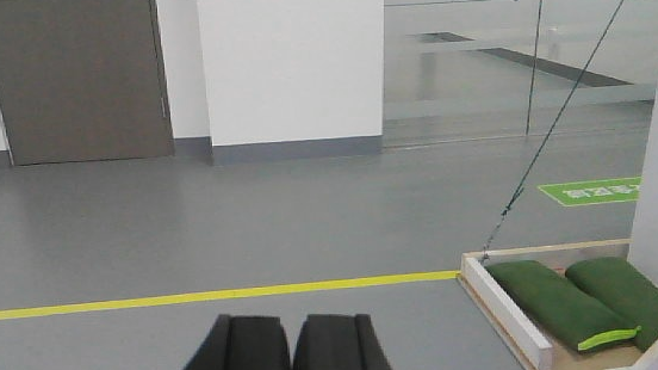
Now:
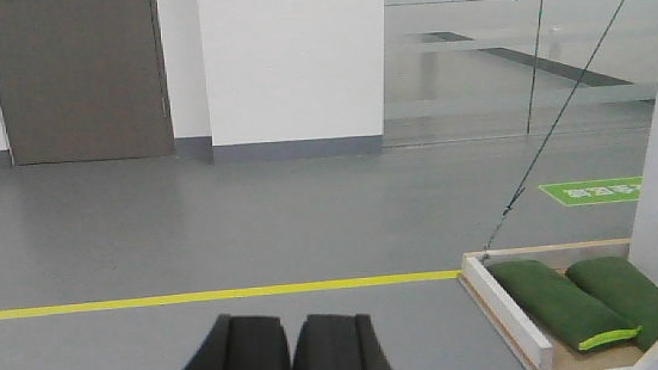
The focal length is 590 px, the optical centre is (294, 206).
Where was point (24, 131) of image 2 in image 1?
[24, 132]
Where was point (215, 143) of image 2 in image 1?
[214, 144]
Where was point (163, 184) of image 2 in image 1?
[163, 184]
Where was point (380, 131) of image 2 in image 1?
[380, 132]
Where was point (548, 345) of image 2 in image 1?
[548, 345]
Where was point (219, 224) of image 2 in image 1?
[219, 225]
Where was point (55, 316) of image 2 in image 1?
[55, 317]
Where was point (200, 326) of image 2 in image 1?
[200, 326]
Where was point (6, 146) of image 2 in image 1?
[6, 146]
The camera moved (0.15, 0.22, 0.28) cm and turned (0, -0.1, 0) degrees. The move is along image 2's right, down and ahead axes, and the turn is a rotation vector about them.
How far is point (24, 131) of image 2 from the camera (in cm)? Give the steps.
In image 1: (24, 132)
Lens distortion: small
Without the rotation = (24, 132) rotated by (0, 0.1, 0) degrees = (25, 132)
Parallax in x = 25 − 24 = 1 px, too small to triangulate
Depth ≈ 327.0 cm
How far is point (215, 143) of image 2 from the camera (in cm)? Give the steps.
In image 1: (214, 144)
Lens distortion: small
Without the rotation = (214, 144) rotated by (0, 0.1, 0) degrees = (215, 144)
Parallax in y = 144 − 143 = 1 px, too small to triangulate
Depth ≈ 315.5 cm
